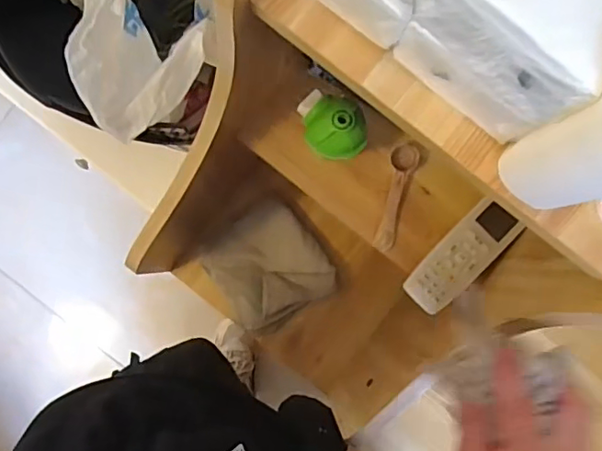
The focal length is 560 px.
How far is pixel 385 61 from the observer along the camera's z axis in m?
0.359

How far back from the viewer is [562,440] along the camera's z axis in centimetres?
40.0

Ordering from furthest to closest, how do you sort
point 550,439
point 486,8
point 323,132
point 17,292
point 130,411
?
point 17,292 > point 323,132 > point 130,411 > point 550,439 > point 486,8

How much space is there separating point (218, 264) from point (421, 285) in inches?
13.32

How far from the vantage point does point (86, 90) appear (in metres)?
0.594

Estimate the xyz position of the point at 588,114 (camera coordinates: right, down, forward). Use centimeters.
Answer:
(13.1, -5.0, 26.9)

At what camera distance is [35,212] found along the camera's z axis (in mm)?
1343

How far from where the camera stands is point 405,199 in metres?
0.606

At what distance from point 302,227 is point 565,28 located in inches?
22.77

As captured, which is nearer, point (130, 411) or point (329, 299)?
point (130, 411)

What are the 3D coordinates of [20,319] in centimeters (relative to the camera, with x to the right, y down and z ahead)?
(-69.3, 23.4, 133.7)

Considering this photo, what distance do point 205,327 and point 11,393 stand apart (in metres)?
0.491

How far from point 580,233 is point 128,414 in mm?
367

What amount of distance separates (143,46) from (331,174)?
0.274 m

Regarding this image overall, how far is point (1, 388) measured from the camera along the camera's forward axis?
1.295 meters

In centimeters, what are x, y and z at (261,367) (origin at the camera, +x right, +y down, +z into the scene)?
(-9.5, 33.9, 130.3)

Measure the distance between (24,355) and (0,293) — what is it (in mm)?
163

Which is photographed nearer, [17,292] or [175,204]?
[175,204]

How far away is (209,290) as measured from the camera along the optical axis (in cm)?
81.0

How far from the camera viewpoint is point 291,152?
0.596 m

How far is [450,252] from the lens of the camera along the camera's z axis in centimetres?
58.0

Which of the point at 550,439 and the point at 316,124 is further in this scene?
the point at 316,124

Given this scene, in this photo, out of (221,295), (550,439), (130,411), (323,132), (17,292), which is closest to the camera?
(550,439)
